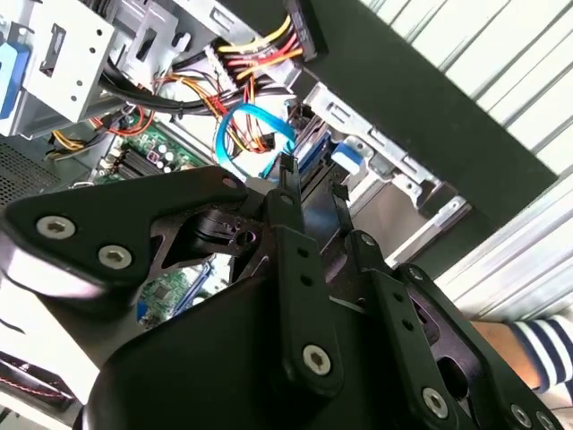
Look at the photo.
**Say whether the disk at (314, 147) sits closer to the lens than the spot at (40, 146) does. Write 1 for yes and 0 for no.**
1

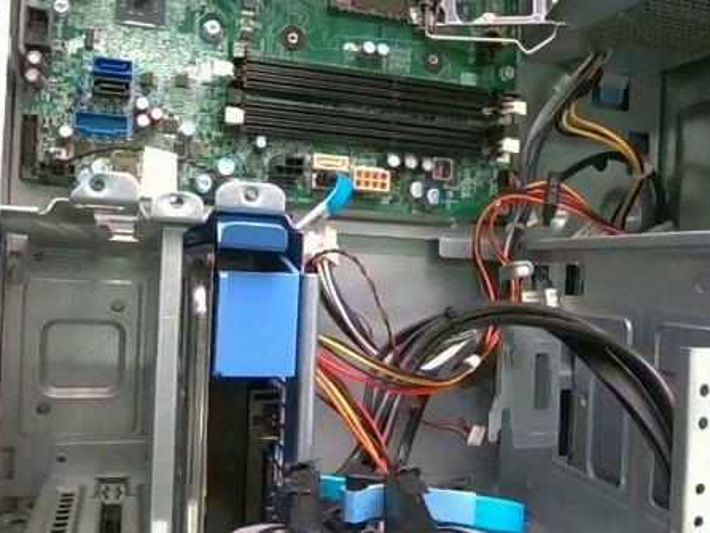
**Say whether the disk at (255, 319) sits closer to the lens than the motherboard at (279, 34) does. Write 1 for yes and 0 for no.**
1

